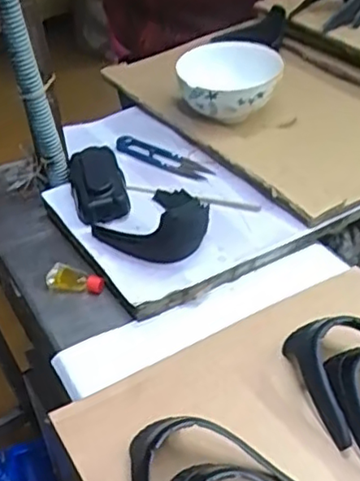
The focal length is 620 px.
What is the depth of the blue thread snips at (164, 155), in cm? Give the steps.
Edge pixels: (117, 138), (213, 174)
Physical size ≈ 11.1 cm
Apparent size = √((213 - 117)² + (174 - 138)²) = 103 px
Depth = focal length · physical size / apparent size = 620 · 11.1 / 103 = 66.8 cm
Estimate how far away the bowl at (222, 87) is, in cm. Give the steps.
Edge pixels: (175, 74), (283, 74)
Physical size ≈ 12.0 cm
Apparent size = 283 - 175 = 108 px
Depth = focal length · physical size / apparent size = 620 · 12.0 / 108 = 68.9 cm
